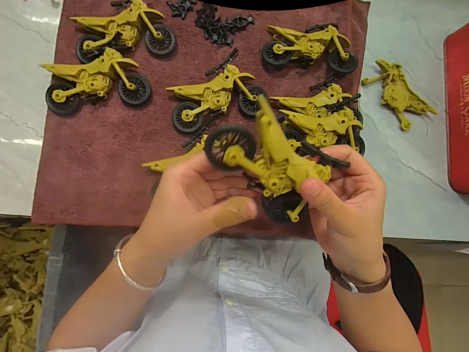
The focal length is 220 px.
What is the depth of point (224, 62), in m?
0.263
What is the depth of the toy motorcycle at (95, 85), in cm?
25.5
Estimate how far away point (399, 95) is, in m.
0.288
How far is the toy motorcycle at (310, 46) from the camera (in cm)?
27.6
